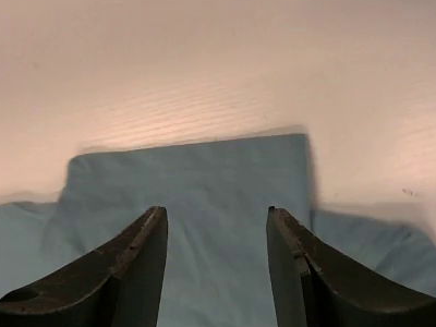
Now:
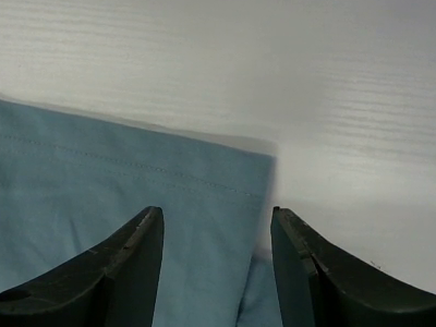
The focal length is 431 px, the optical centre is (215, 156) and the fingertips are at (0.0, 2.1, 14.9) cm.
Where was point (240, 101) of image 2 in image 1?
[274, 103]
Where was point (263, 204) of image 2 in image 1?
[306, 168]
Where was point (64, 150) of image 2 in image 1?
[164, 172]
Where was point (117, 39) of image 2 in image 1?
[182, 88]
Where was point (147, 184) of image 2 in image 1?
[224, 178]
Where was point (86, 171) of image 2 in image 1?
[181, 181]
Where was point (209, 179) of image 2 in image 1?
[265, 161]
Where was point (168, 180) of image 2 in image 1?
[237, 171]
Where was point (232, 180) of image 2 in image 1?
[281, 157]
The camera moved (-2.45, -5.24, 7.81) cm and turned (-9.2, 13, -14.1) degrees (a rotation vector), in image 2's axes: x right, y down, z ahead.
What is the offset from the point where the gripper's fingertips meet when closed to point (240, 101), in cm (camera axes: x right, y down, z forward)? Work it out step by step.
Match in image 1: (274, 103)
Lens distortion: small
Without the rotation = (274, 103) rotated by (9.2, -13, 14.1) degrees = (197, 36)
Disparity in y = 36 − 101 = -65 px
Pixels from centre = 36 − 156 = -120 px
Depth = (focal length × move down − pixels from centre × move ahead) / disparity = (431 × (-5.24) − (-120) × 7.81) / (-65) = (-2258.44 − (-937.2)) / (-65) = -1321.24 / (-65) = 20.3 cm
Right of the camera = (x − centre x) × depth / focal length = (240 − 215) × 20.3 / 431 = 1.2 cm
Down from the camera = (y − centre y) × depth / focal length = (101 − 156) × 20.3 / 431 = -2.6 cm
From the fingertips = (right, down, depth) − fingertips = (1.2, -2.6, 20.3) − (0.0, 2.1, 14.9) = (1.2, -4.7, 5.4) cm
If I closed now, would that point be between the fingertips? no
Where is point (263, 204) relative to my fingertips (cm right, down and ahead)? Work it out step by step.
Match in image 1: (306, 168)
Lens distortion: small
Without the rotation = (306, 168) rotated by (9.2, -13, 14.1) degrees = (211, 109)
Disparity in y = 109 − 204 = -95 px
Pixels from centre = 109 − 156 = -47 px
Depth = (focal length × move down − pixels from centre × move ahead) / disparity = (431 × (-5.24) − (-47) × 7.81) / (-95) = (-2258.44 − (-367.07)) / (-95) = -1891.37 / (-95) = 19.9 cm
Right of the camera = (x − centre x) × depth / focal length = (263 − 215) × 19.9 / 431 = 2.2 cm
Down from the camera = (y − centre y) × depth / focal length = (204 − 156) × 19.9 / 431 = 2.2 cm
From the fingertips = (right, down, depth) − fingertips = (2.2, 2.2, 19.9) − (0.0, 2.1, 14.9) = (2.2, 0.1, 5.0) cm
If I closed now, would that point be between the fingertips? no
